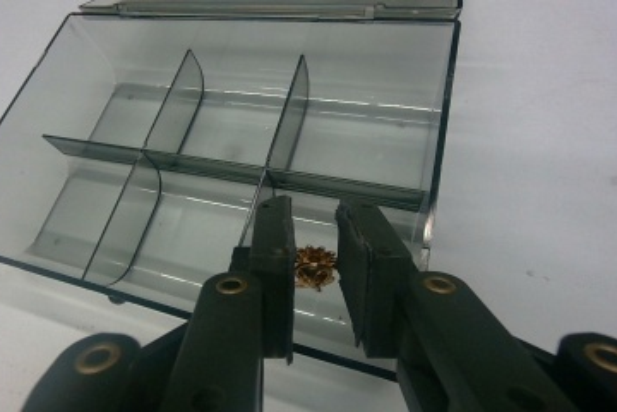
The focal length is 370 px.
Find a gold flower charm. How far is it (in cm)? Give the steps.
Location: (314, 258)
Edge pixels: (312, 286), (317, 247)
Apparent size = sqrt((317 - 312)**2 + (286 - 247)**2) = 39 px
True size ~ 1.1 cm
Depth = focal length * true size / apparent size = 370 * 1.1 / 39 = 10.4 cm
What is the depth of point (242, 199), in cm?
17.1
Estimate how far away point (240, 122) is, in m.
0.19
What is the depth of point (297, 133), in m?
0.17
